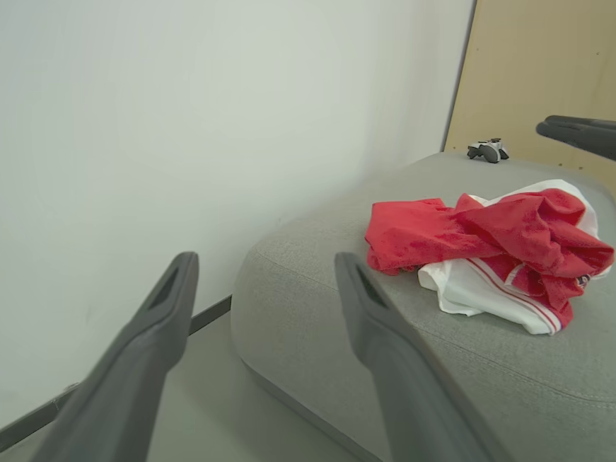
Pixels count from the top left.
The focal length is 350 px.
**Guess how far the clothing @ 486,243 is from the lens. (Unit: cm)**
45.6

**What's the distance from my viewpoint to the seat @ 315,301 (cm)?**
53.0

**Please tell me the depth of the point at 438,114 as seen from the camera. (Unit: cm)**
197.9

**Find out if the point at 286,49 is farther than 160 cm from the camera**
no

